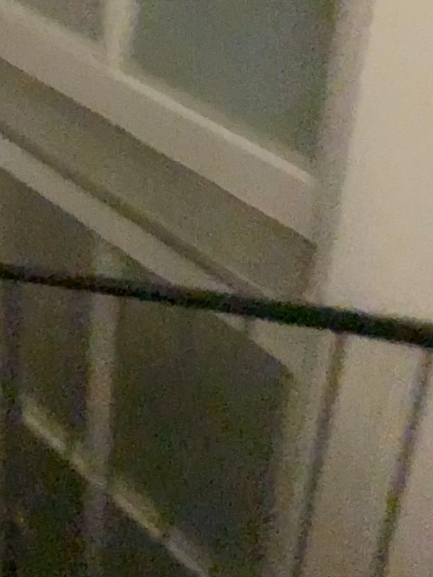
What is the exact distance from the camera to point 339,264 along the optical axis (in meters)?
2.03

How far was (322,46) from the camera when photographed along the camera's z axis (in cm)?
207

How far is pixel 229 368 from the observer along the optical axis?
2304 mm

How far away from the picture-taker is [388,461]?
2066mm

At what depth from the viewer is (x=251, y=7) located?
219 centimetres

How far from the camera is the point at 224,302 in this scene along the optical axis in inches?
84.1

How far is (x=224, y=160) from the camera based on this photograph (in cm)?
239

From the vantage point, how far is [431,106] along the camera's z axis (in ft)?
5.51
